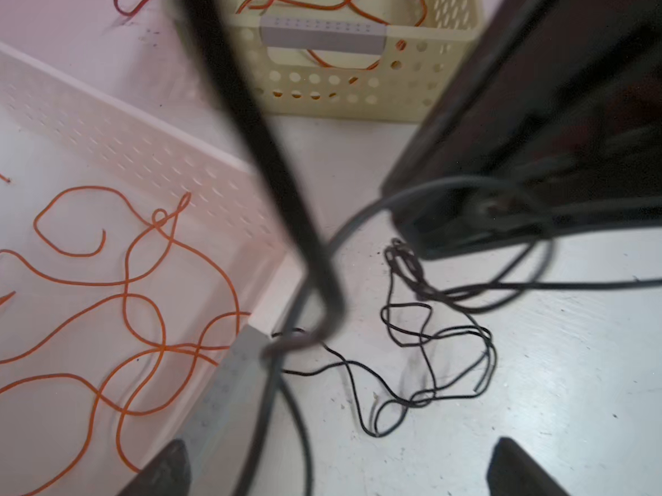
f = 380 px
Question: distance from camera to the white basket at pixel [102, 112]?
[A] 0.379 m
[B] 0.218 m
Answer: [B] 0.218 m

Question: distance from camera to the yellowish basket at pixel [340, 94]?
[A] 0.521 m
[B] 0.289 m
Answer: [B] 0.289 m

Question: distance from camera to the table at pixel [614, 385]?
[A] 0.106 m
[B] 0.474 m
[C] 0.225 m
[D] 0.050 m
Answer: [C] 0.225 m

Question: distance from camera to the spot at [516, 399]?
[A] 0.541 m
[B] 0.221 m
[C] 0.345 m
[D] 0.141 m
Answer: [B] 0.221 m

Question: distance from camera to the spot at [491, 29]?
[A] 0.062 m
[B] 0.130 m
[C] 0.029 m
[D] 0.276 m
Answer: [A] 0.062 m

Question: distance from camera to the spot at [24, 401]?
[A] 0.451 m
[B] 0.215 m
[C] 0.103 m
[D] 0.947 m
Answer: [B] 0.215 m

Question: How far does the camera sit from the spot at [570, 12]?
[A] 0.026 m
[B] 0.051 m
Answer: [B] 0.051 m

